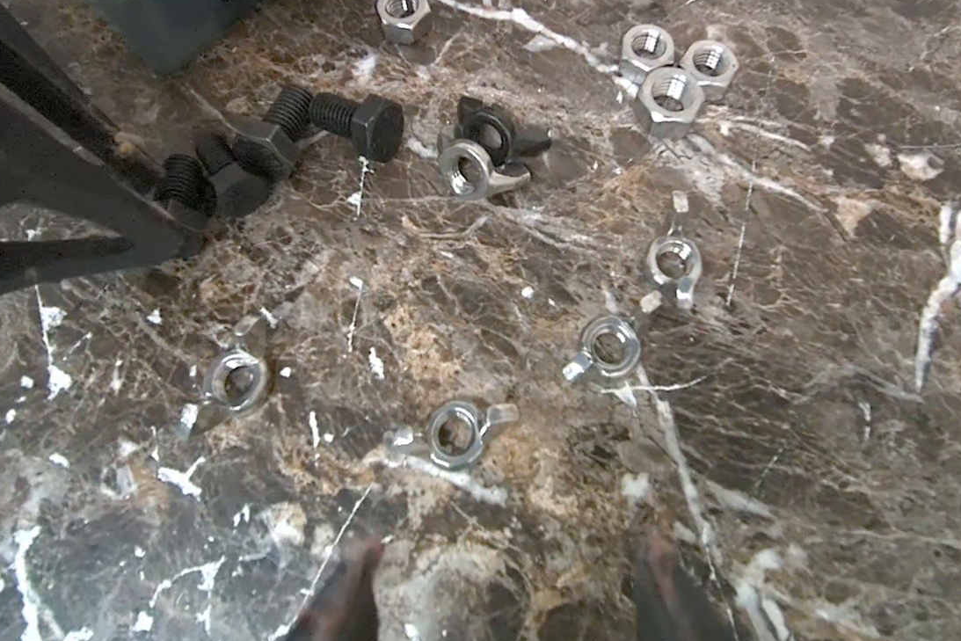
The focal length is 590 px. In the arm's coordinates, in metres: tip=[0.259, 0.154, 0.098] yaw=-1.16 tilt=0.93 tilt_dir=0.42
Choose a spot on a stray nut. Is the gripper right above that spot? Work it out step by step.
Stray nut: pixel (667, 98)
Spot straight below the gripper: (510, 573)
Gap right in the picture ≈ 0.064 m
Gap up in the picture ≈ 0.161 m
Picture right, in the arm's axes = (cos(yaw), sin(yaw)) = (cos(-1.16), sin(-1.16)) = (0.399, -0.917)
Picture up, in the arm's axes = (-sin(yaw), cos(yaw)) = (0.917, 0.399)
Move = gap right × picture right + gap up × picture up = 0.064 × (0.399, -0.917) + 0.161 × (0.917, 0.399) = (0.173, 0.006) m
New position = tip + move = (0.259, 0.154) + (0.173, 0.006) = (0.432, 0.160) m
Length of the move = √(0.173² + 0.006²) = 0.173 m
Lined up (within 0.02 m)? 0.173 ≥ 0.02, so no
